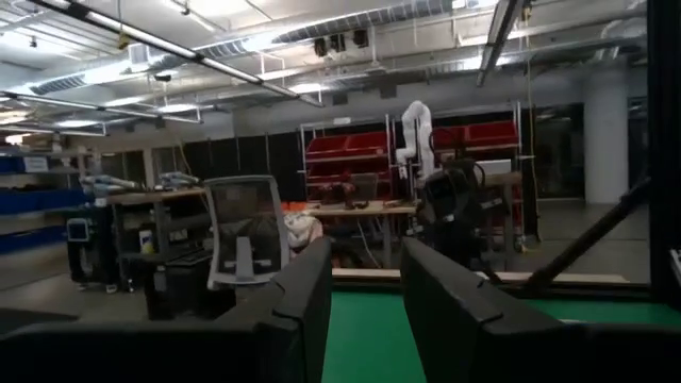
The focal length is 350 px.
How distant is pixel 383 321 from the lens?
0.666m

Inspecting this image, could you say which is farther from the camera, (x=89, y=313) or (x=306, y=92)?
(x=306, y=92)

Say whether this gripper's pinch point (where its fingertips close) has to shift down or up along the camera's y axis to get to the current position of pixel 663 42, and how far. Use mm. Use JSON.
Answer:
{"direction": "up", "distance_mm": 284}

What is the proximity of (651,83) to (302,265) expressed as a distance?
2.655ft

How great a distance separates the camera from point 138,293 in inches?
144.89

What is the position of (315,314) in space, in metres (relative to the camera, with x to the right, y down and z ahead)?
(-0.006, 0.026, 0.075)

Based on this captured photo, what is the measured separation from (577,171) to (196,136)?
563.4 cm

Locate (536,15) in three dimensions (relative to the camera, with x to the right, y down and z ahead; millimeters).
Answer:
(2286, -2114, 4019)

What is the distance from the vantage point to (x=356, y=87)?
523.3 cm

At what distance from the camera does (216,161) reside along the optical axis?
209.11 inches

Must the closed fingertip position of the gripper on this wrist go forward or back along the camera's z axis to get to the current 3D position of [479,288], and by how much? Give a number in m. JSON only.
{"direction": "back", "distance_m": 0.039}

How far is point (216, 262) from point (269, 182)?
0.647m

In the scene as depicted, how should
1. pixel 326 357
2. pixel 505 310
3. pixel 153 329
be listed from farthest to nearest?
pixel 326 357 → pixel 505 310 → pixel 153 329

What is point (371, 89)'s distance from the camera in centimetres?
519.7

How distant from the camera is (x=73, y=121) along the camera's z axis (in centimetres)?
548.4

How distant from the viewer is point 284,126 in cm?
527.6

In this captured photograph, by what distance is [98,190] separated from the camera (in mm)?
3796

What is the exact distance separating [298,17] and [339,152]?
5.104 feet

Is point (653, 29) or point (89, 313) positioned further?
point (89, 313)

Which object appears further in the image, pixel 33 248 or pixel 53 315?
pixel 33 248

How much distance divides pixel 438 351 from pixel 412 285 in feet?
0.065

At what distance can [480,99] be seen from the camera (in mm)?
4937

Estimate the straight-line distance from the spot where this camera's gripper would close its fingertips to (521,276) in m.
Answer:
0.804

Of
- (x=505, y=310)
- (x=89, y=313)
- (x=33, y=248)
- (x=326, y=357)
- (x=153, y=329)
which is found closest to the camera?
(x=153, y=329)

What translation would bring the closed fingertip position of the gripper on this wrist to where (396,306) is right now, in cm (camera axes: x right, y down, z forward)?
(10.4, 22.2, 62.8)

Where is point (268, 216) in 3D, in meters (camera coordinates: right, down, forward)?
(-0.485, 0.143, 2.252)

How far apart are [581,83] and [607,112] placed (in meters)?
0.510
